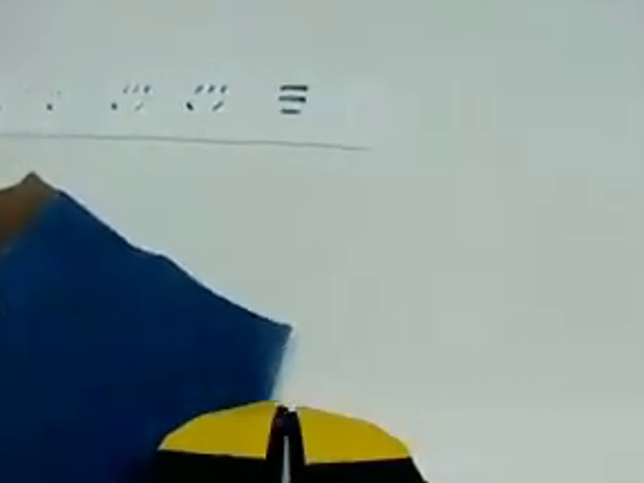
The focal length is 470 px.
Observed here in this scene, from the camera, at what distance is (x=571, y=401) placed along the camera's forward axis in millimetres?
130

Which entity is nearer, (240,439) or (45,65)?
(240,439)

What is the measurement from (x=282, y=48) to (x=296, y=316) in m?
0.166

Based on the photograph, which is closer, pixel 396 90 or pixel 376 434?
pixel 376 434

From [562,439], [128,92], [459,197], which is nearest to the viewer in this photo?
[562,439]

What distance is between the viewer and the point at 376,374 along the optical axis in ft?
0.452

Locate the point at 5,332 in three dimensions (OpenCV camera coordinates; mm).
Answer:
(-109, 35, 136)

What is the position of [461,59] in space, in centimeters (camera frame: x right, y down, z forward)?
(8.1, -10.1, 24.5)

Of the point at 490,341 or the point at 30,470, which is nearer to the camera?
the point at 30,470

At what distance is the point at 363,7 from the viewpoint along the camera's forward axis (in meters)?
0.283

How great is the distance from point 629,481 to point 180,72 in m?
0.272

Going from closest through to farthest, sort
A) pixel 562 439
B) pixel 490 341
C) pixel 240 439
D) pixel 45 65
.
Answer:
pixel 240 439
pixel 562 439
pixel 490 341
pixel 45 65

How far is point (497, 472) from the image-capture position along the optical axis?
0.118m

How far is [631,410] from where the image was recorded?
12.6 centimetres

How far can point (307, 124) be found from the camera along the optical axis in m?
0.207

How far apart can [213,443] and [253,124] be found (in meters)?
0.151

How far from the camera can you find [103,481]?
0.110 m

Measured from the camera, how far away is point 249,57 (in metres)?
0.243

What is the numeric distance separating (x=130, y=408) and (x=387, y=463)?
0.262 feet

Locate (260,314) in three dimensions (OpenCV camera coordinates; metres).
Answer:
(-0.019, 0.023, 0.149)

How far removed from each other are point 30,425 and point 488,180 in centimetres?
19.1

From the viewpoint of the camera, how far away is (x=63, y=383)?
12.8cm

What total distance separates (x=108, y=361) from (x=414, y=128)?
0.517 ft
